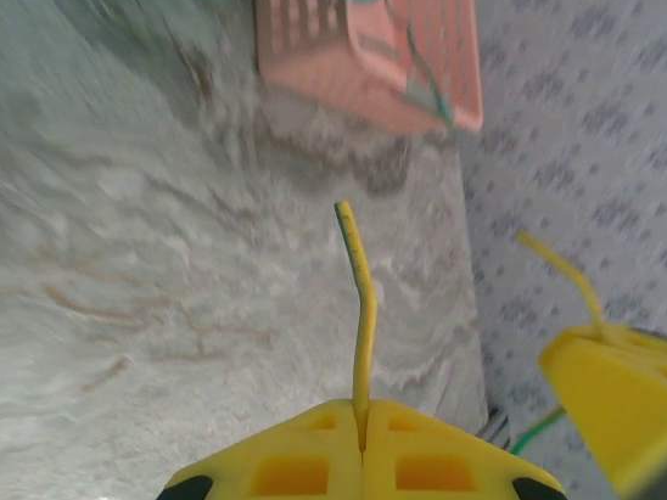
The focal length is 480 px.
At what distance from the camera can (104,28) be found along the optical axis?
23.8 centimetres

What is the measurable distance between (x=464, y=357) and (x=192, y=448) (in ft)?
1.228

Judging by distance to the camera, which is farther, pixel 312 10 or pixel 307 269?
pixel 307 269

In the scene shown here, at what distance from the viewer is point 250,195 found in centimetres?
30.7

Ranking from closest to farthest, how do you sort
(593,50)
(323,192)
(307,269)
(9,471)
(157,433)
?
1. (9,471)
2. (157,433)
3. (307,269)
4. (323,192)
5. (593,50)

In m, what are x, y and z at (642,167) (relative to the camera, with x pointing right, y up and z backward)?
(0.359, 0.096, -0.536)

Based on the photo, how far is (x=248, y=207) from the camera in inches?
12.03

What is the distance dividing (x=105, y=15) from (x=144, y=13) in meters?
0.023

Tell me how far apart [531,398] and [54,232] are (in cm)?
61.1

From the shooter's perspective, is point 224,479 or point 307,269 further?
point 307,269

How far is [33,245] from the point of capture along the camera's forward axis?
0.206 m

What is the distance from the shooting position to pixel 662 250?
530 mm

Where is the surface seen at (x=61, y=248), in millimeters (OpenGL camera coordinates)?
(-120, 1, -215)

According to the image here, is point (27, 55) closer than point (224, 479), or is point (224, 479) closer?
point (224, 479)

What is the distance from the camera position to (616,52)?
542 mm

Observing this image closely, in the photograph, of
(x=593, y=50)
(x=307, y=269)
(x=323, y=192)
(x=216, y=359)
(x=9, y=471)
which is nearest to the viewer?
(x=9, y=471)

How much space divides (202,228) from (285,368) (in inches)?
4.28

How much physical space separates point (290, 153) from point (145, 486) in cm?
22.1

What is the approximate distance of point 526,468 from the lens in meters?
0.064

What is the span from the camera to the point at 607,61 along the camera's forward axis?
1.796 feet

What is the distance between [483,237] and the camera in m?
0.655

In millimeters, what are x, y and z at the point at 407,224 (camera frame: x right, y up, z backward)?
(73, 25, -471)

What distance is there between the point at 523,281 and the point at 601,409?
0.530m
